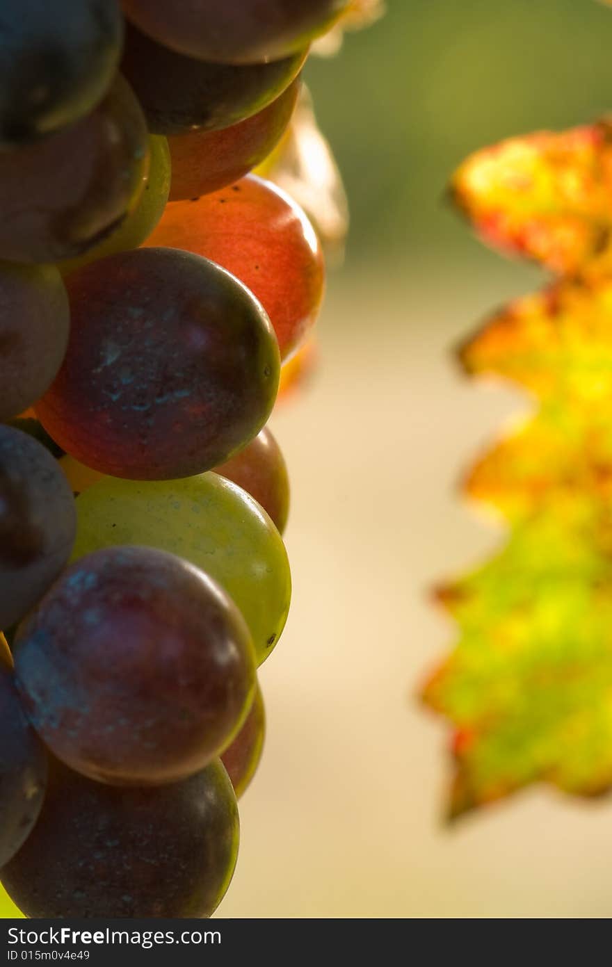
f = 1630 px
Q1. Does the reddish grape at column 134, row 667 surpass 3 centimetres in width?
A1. Nope

